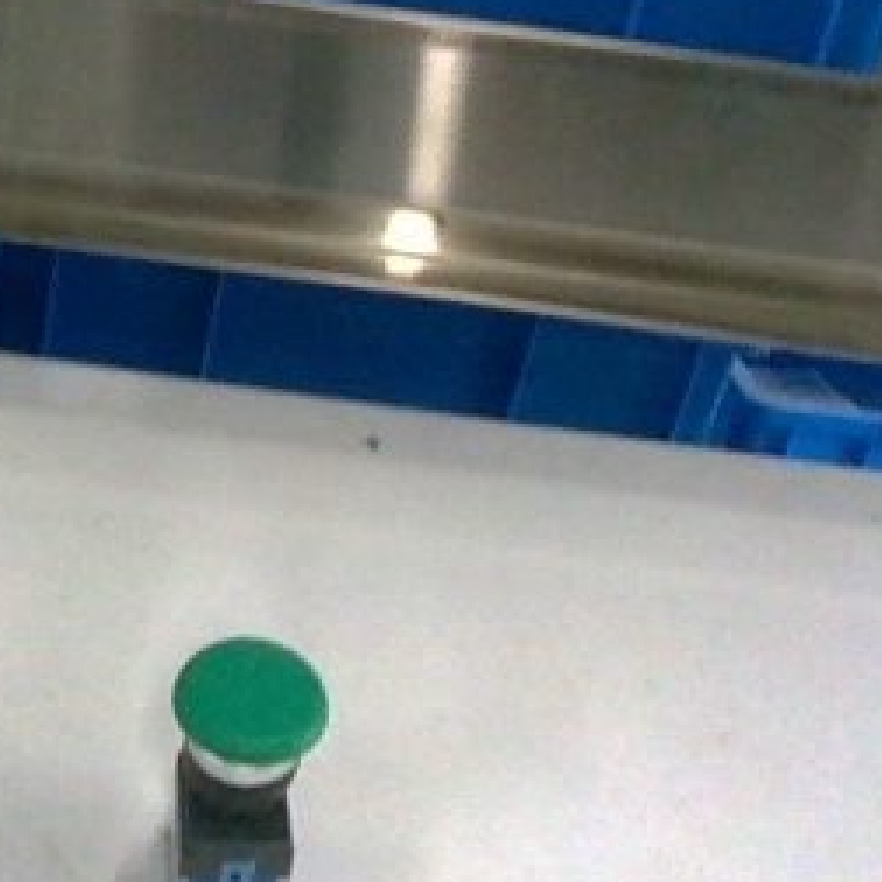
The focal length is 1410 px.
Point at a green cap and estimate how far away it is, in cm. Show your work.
Position in the image: (246, 694)
Endpoints: (173, 700), (327, 700)
Size in the image = 327 - 173 = 154 px
Real size ≈ 3.7 cm
Depth = focal length × real size / size in the image = 1410 × 3.7 / 154 = 33.9 cm
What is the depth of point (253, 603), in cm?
47.6
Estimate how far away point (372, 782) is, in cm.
41.6
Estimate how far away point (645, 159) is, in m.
0.468
